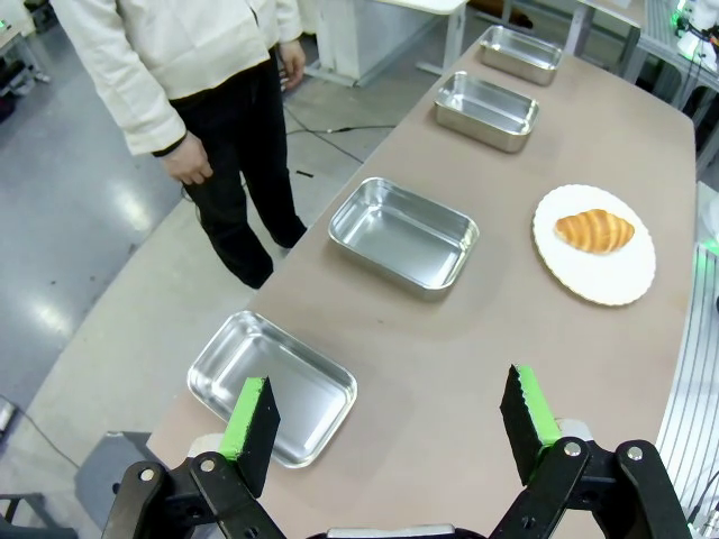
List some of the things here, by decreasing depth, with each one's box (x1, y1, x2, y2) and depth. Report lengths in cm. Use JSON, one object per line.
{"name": "silver metal tray", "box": [480, 26, 563, 85], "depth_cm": 82.2}
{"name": "silver metal tray", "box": [436, 72, 539, 153], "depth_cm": 72.4}
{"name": "silver metal tray", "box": [329, 177, 480, 300], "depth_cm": 58.6}
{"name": "croissant", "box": [555, 209, 635, 254], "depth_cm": 54.5}
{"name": "white plate", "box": [533, 185, 656, 305], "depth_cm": 53.8}
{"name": "silver metal tray", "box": [188, 311, 357, 468], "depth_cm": 48.6}

